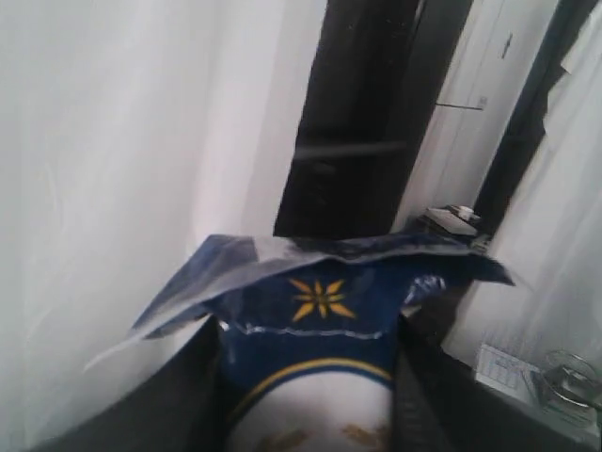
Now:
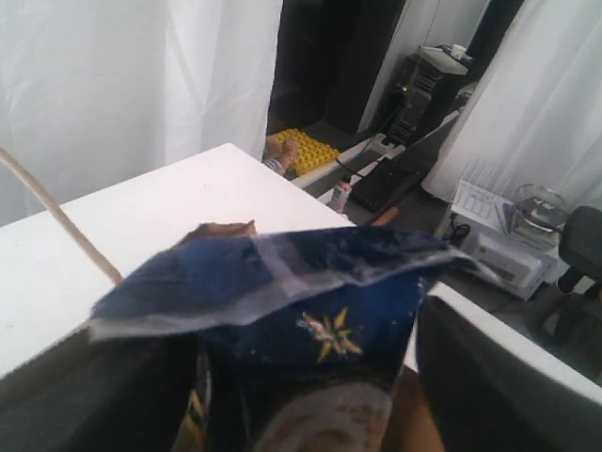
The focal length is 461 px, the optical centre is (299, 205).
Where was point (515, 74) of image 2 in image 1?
[524, 239]
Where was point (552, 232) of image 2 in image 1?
[588, 407]
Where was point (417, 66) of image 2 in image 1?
[427, 227]
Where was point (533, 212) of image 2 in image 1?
[564, 384]
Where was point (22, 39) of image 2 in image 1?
[48, 273]
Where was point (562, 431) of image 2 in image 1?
on the gripper
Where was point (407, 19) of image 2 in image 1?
[413, 185]
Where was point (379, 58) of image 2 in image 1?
[389, 220]
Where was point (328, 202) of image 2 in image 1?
hidden
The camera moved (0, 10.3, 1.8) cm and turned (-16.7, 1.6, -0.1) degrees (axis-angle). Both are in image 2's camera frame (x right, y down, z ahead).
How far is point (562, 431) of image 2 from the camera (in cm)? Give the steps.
Same point in image 1: it moves with the camera, so can't triangulate
Estimated depth ≈ 6.2 cm
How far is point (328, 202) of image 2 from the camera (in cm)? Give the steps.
Same point in image 1: hidden, so can't triangulate
Estimated depth ≈ 185.3 cm
